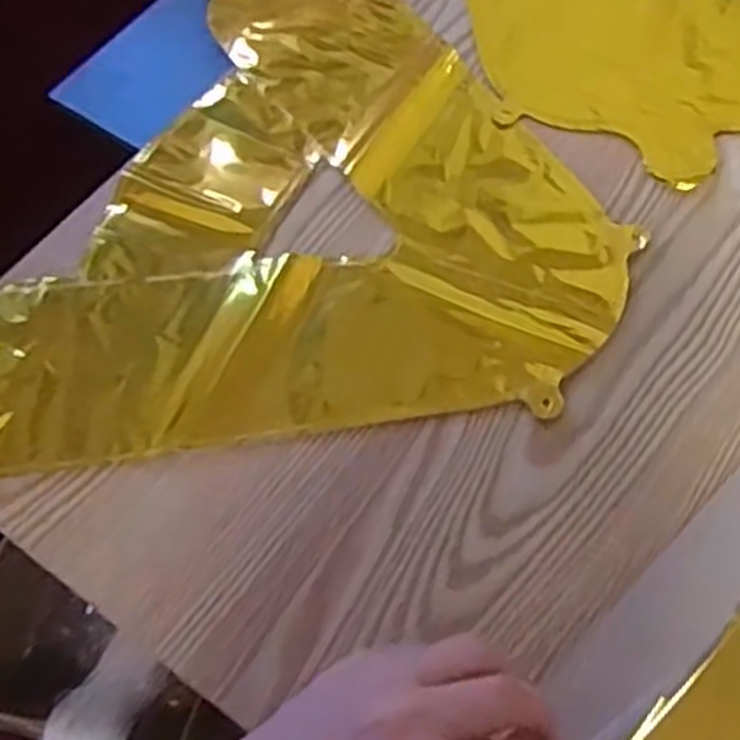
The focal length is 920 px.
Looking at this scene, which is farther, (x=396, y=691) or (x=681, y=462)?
(x=681, y=462)

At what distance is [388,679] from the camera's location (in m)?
0.350

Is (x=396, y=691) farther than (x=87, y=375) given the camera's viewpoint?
No

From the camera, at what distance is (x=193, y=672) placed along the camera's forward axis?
0.430m

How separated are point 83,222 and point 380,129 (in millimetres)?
174

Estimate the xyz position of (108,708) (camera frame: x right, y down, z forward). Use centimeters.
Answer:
(-22.8, 30.4, 92.8)

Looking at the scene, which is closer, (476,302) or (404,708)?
(404,708)

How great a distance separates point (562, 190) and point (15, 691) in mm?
815

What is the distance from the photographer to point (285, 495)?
1.501 ft

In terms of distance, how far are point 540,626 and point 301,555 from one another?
0.114 m

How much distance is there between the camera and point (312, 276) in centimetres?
50.4

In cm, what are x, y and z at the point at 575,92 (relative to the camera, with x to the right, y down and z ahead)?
(12.3, -16.8, 53.2)

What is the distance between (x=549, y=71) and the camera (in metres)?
0.540

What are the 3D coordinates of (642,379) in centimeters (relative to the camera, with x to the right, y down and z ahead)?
(13.6, 0.4, 44.6)

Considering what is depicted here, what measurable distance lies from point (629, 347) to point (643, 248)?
0.059 meters

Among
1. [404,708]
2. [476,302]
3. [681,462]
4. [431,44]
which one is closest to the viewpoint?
[404,708]

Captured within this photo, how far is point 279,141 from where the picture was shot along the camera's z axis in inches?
21.96

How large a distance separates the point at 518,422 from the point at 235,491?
0.138 metres

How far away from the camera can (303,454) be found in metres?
0.465

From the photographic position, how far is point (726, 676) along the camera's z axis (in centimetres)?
37.5

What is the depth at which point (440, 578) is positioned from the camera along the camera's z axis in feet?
1.399

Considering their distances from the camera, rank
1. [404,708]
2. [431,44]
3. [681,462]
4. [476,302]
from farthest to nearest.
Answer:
[431,44] > [476,302] > [681,462] > [404,708]

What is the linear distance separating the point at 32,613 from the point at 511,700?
2.618 ft
